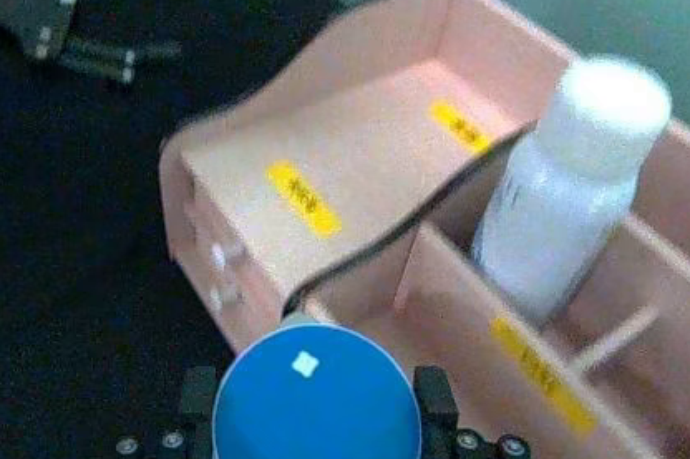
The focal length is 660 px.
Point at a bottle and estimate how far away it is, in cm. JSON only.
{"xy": [563, 194], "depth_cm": 21.9}
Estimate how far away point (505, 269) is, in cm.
25.3
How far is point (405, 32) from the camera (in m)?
0.361
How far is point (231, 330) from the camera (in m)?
0.346
